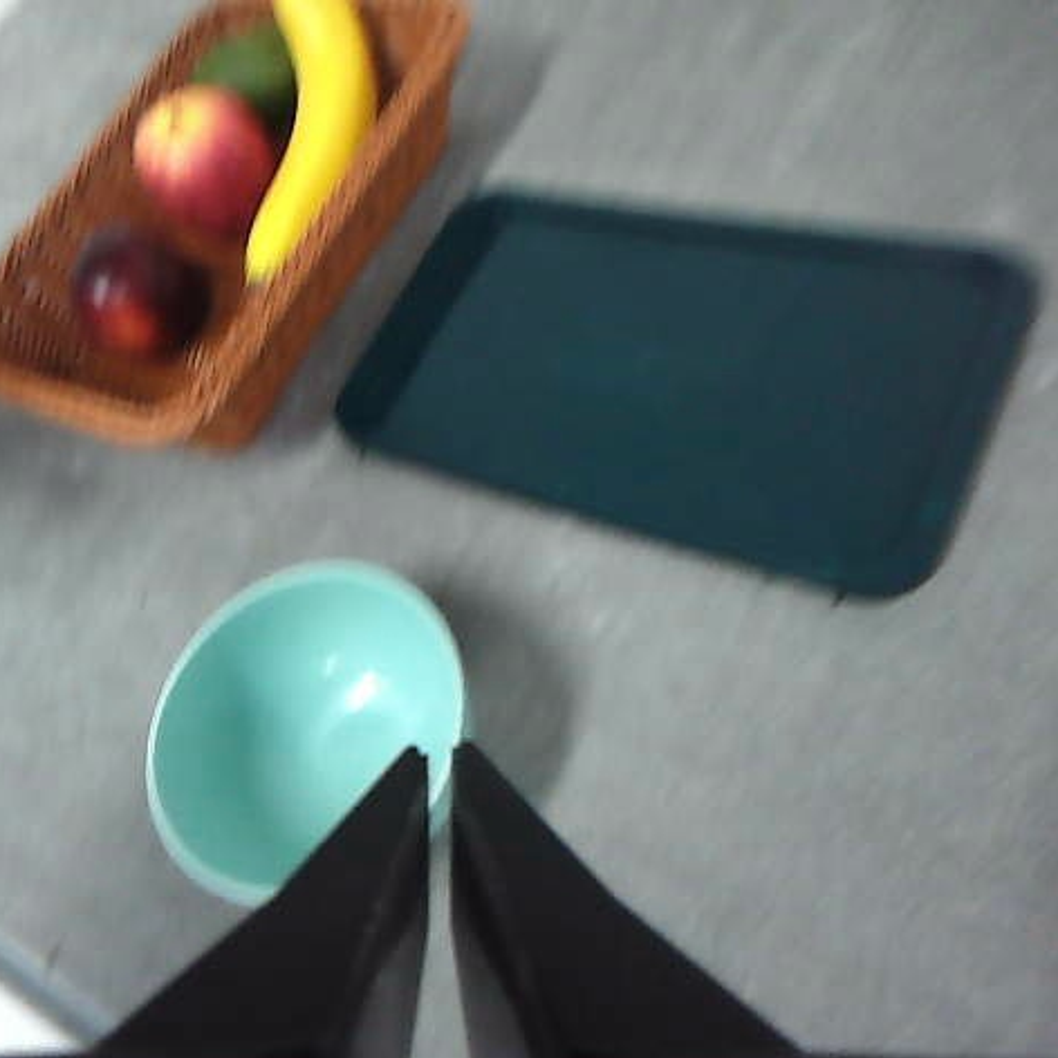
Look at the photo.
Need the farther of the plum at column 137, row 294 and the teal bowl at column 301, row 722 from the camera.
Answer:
The plum.
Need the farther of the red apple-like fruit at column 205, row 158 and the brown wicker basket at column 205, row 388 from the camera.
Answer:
The red apple-like fruit.
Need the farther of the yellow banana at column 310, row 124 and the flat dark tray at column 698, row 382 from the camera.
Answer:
The yellow banana.
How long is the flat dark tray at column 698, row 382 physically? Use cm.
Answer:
27.0 cm.
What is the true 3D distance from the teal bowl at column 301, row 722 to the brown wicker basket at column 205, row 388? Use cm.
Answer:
15.1 cm.
